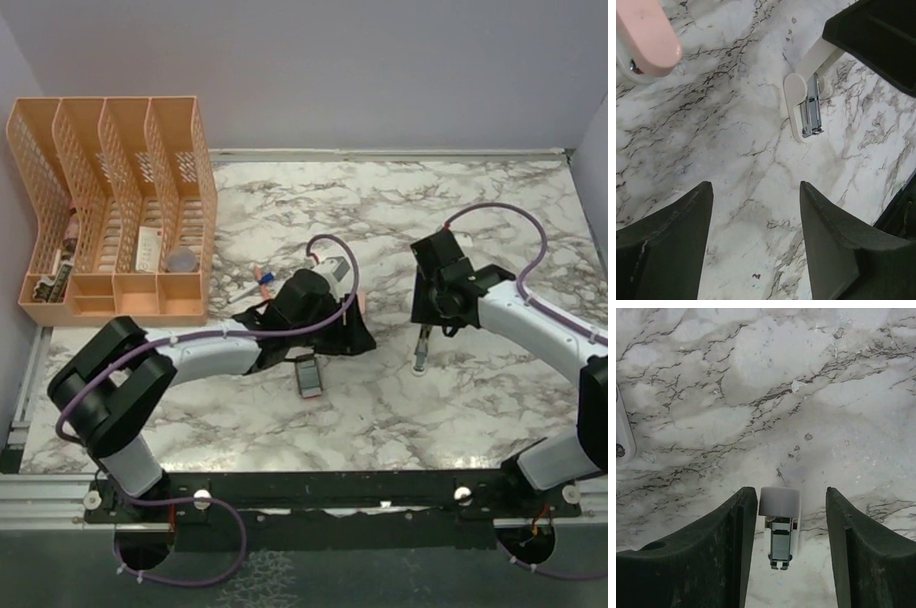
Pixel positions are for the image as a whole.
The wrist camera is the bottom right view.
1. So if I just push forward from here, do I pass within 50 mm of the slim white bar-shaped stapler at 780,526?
No
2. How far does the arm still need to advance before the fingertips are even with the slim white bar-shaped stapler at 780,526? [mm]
11
